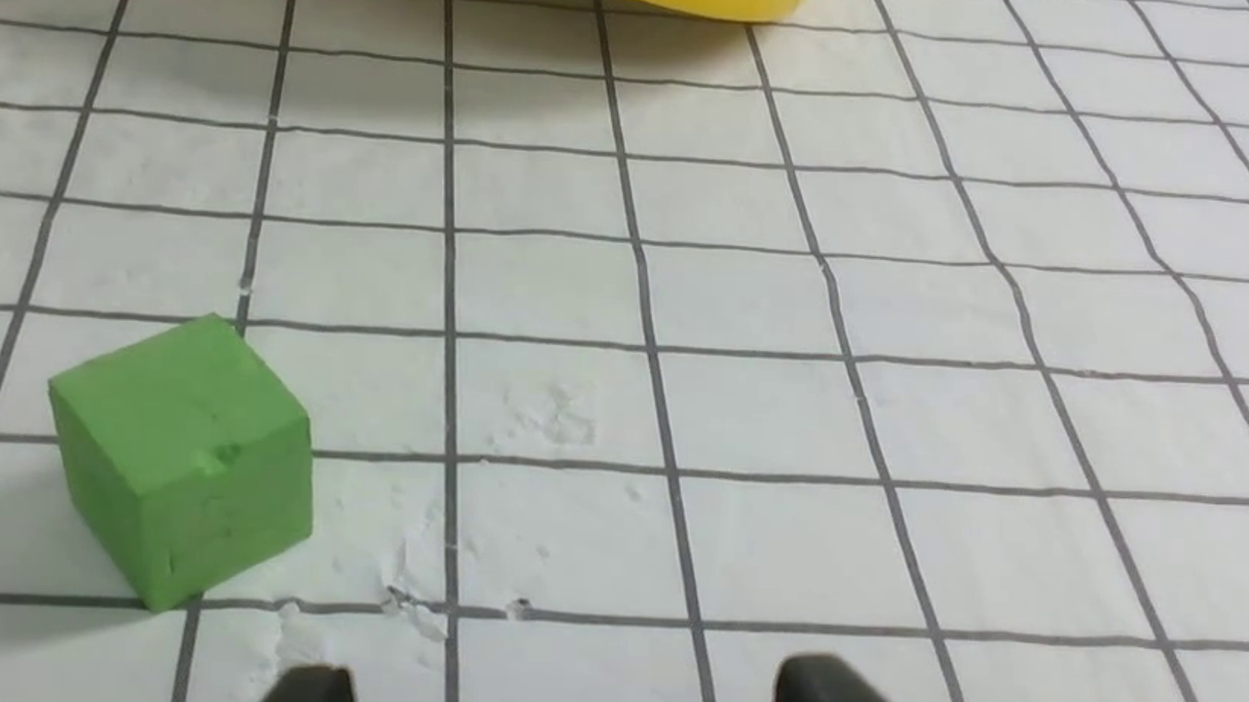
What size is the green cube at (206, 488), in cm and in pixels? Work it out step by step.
Physical size ≈ 4.7 cm
Edges: (129, 345), (249, 567)
Apparent size = √((249 - 129)² + (567 - 345)²) = 252 px
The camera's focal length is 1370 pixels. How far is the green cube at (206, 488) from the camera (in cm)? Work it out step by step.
Depth = focal length · physical size / apparent size = 1370 · 4.7 / 252 = 25.6 cm
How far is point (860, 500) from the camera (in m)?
0.291
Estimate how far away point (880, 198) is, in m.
0.372
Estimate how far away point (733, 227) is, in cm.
35.6
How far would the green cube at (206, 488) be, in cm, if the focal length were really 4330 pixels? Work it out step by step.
Depth = focal length · physical size / apparent size = 4330 · 4.7 / 252 = 80.8 cm
